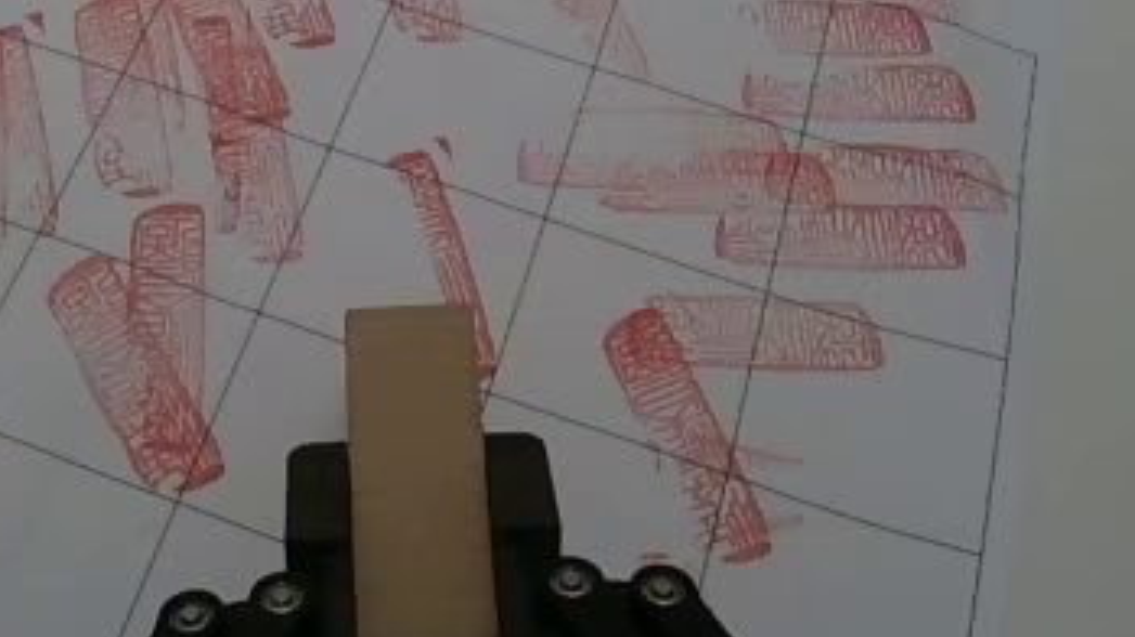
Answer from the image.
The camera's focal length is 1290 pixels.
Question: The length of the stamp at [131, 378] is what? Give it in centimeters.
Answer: roughly 4.2 cm

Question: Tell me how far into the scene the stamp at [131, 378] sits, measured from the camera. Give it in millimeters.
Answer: roughly 206 mm

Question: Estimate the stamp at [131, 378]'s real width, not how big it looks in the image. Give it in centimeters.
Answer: roughly 1.3 cm

